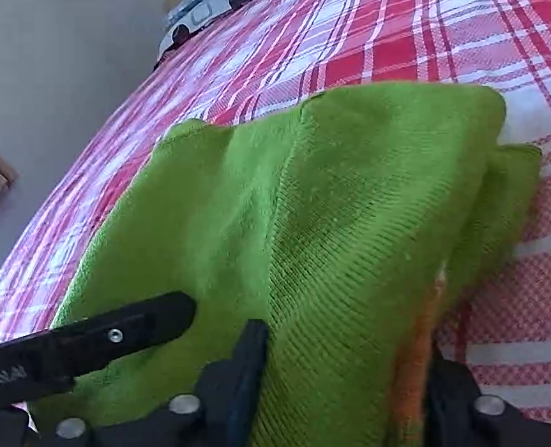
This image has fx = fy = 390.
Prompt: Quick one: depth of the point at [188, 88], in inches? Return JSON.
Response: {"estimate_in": 23.4}

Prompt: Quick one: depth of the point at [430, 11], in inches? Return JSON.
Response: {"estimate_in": 10.5}

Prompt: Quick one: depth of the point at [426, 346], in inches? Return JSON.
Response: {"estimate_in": 3.5}

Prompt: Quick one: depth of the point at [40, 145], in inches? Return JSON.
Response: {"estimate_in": 61.4}

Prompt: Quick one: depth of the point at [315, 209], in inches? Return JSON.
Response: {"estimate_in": 4.7}

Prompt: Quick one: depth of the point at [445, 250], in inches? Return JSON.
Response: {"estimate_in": 3.9}

